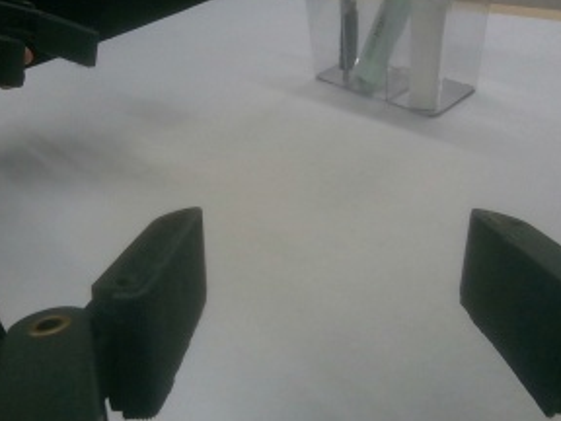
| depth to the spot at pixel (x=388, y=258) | 208mm |
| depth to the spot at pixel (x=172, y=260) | 80mm |
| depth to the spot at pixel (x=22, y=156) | 340mm |
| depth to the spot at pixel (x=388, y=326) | 180mm |
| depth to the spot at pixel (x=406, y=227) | 223mm |
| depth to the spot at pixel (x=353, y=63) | 328mm |
